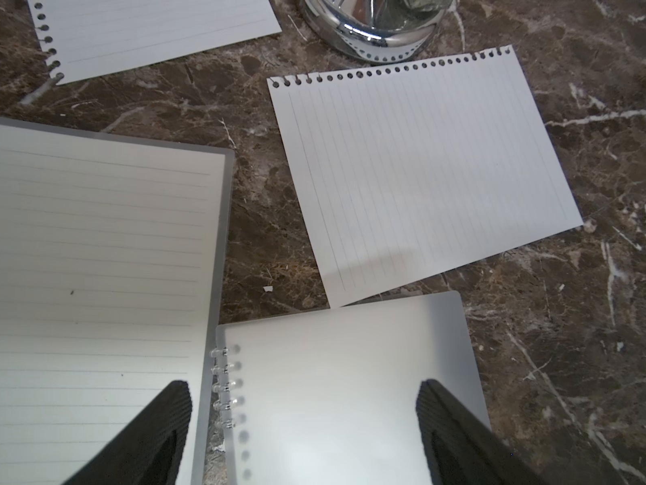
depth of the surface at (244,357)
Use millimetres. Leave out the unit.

173

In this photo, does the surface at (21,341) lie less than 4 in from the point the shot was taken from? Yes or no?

no

